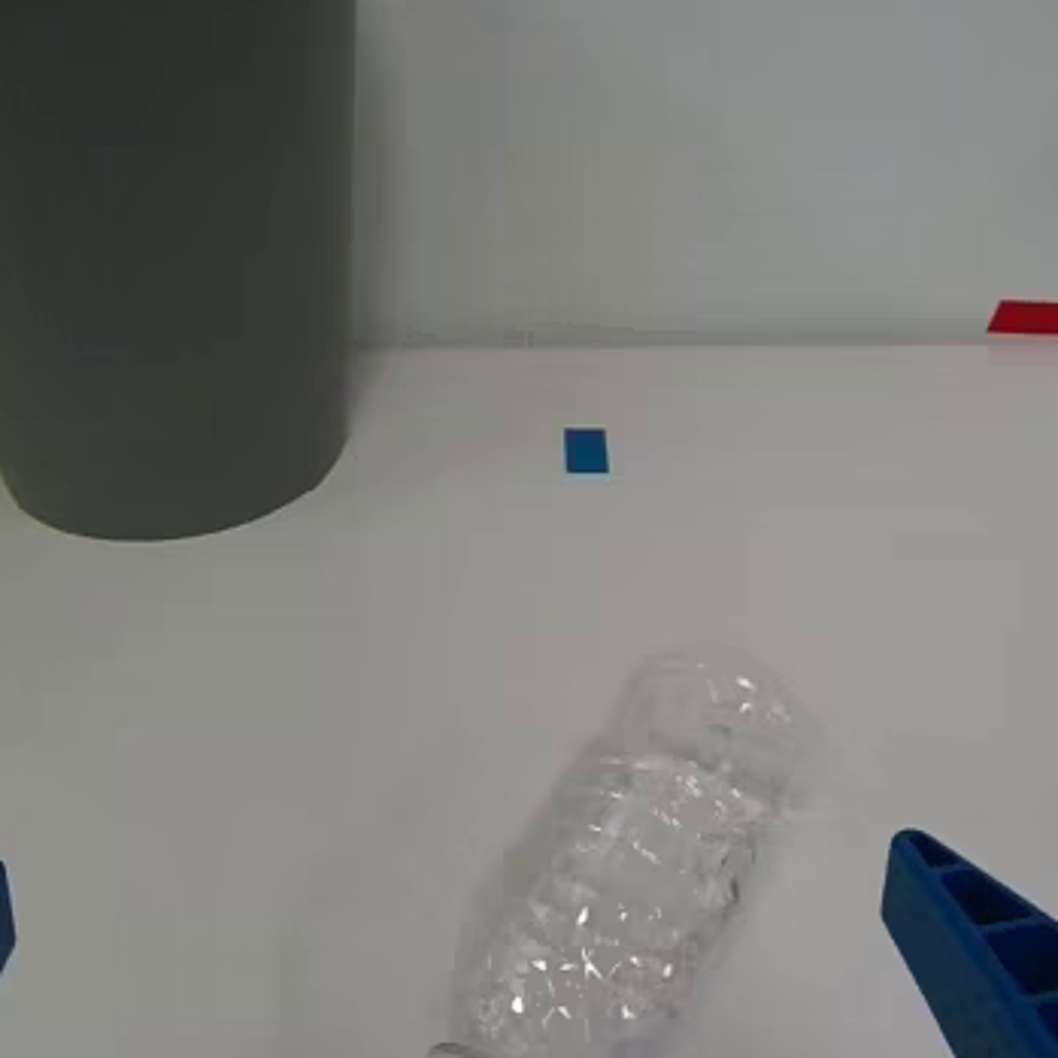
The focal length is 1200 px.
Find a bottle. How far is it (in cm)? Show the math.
Position in the image: (589, 947)
Endpoints: (502, 881), (693, 981)
Span in the image = √((693 - 502)² + (981 - 881)²) = 216 px
Actual span ≈ 6.1 cm
Depth = focal length × actual span / span in the image = 1200 × 6.1 / 216 = 33.9 cm
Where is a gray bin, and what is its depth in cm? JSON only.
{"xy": [122, 165], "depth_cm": 39.3}
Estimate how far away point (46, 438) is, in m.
0.471
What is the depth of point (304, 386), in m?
0.498
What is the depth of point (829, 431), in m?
0.562
